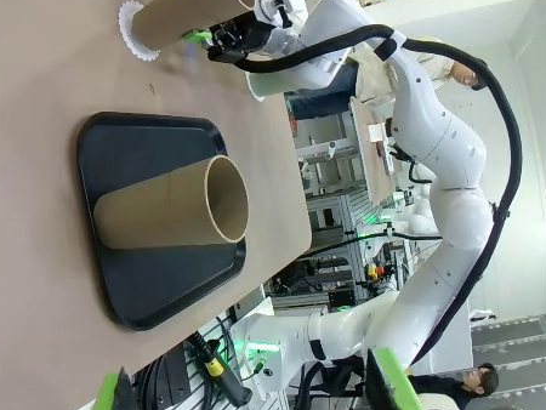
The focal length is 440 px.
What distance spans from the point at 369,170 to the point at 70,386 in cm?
188.7

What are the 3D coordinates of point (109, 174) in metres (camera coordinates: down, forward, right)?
(-0.035, 0.477, -0.186)

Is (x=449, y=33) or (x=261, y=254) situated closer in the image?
(x=261, y=254)

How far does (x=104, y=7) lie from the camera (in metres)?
0.49

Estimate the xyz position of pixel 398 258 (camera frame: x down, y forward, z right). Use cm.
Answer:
(38.1, 301.9, 89.1)

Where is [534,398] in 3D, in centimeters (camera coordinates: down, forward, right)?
(180.2, 332.8, 246.2)

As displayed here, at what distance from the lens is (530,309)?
13.441 ft

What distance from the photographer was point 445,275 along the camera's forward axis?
0.75 metres

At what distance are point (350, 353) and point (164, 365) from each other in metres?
0.45

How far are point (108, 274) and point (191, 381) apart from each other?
44.0 centimetres

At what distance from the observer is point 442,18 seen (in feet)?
10.99

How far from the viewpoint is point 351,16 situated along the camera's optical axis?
2.149 feet

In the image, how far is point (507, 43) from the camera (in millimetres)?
3705

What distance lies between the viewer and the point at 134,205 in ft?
1.41

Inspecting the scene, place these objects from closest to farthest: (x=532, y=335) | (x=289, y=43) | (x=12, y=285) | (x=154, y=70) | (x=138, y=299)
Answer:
(x=12, y=285), (x=138, y=299), (x=154, y=70), (x=289, y=43), (x=532, y=335)

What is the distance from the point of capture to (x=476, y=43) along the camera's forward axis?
147.03 inches

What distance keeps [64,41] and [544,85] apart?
4172 mm

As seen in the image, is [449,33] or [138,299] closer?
[138,299]

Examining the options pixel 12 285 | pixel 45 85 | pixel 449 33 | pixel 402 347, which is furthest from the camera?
pixel 449 33

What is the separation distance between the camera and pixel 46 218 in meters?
0.39

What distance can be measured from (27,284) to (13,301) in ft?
0.07

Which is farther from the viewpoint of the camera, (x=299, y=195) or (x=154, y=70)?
(x=299, y=195)

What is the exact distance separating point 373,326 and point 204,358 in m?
0.36
